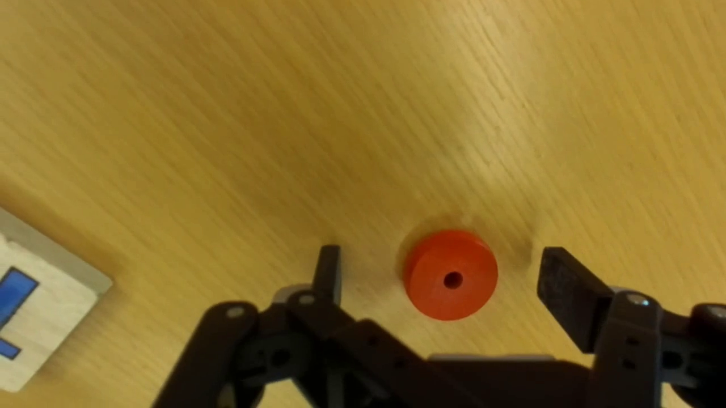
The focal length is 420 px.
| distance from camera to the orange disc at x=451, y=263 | 16.0cm |
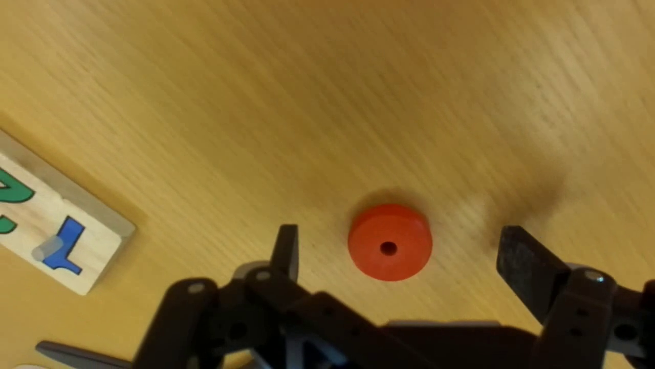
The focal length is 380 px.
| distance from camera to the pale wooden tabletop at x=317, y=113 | 15.4cm |
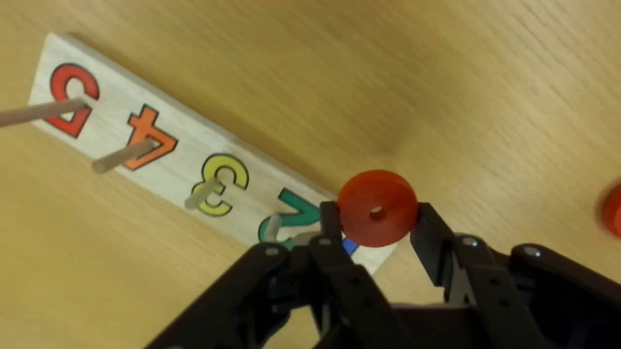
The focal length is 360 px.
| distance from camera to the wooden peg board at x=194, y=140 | 19.2cm |
